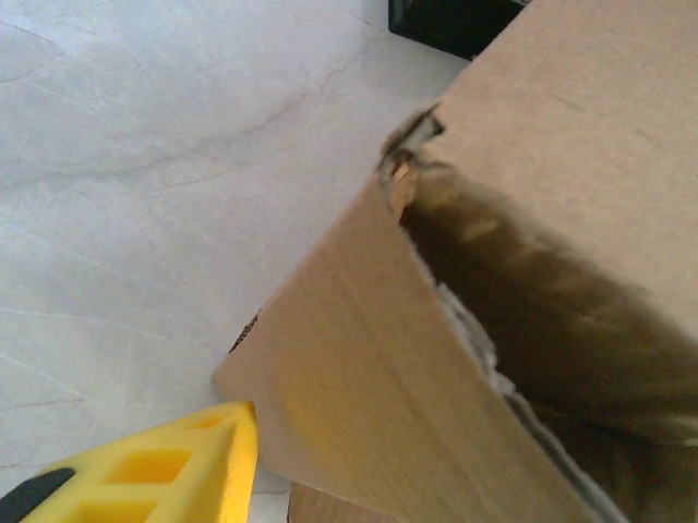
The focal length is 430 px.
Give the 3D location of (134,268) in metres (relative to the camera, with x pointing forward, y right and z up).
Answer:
(0.158, -0.077, -0.002)

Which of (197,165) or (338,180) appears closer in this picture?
(197,165)

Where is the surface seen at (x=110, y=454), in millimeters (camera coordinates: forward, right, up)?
(67, -37, -31)

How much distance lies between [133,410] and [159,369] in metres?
0.01

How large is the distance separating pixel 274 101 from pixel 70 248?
11.2 cm

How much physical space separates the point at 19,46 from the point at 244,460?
193 millimetres

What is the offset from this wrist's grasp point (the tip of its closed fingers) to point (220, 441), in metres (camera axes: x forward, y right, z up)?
(-0.021, -0.021, 0.005)

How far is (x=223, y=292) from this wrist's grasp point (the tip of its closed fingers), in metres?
0.09

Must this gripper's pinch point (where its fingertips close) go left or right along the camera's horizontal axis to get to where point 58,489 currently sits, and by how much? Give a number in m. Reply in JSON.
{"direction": "left", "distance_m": 0.040}

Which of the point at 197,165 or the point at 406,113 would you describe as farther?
the point at 406,113

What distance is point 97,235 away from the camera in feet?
0.52

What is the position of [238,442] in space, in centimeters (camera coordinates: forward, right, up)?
(7.8, -1.9, -3.3)

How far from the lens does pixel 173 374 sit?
0.492ft

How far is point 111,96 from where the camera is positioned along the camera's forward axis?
0.18 m

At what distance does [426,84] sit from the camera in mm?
251

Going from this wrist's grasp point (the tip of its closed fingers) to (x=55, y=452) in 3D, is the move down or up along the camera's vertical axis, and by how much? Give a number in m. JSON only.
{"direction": "down", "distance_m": 0.023}

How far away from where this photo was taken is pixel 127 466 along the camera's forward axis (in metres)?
0.07

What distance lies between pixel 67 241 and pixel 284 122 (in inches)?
4.20

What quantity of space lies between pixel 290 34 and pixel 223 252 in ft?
0.43

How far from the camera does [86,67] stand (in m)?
0.18

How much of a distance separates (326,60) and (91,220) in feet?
0.48

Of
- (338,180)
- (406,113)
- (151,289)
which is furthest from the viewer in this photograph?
(406,113)

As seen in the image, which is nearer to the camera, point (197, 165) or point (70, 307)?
point (70, 307)

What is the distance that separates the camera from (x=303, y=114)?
8.31 inches

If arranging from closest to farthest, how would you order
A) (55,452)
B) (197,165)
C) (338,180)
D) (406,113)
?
(55,452)
(197,165)
(338,180)
(406,113)

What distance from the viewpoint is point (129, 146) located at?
6.86 inches

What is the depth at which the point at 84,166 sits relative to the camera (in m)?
0.17
